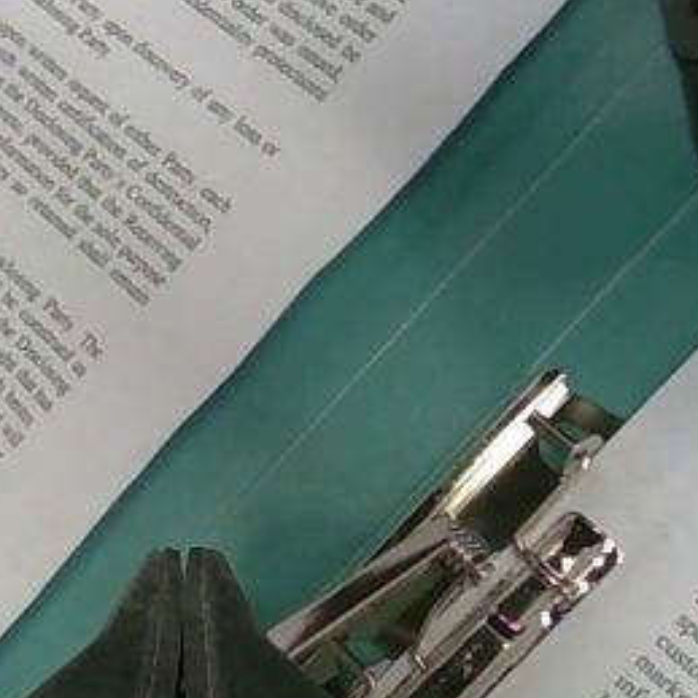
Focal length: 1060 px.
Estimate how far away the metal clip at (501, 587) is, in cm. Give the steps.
True size: about 2.8 cm
Edges: (421, 504), (546, 634)
Apparent size = sqrt((546 - 421)^2 + (634 - 504)^2) = 180 px
Depth = focal length * true size / apparent size = 1060 * 2.8 / 180 = 16.5 cm
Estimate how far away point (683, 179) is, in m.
0.172
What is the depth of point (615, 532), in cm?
16.6
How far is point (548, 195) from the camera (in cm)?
17.7
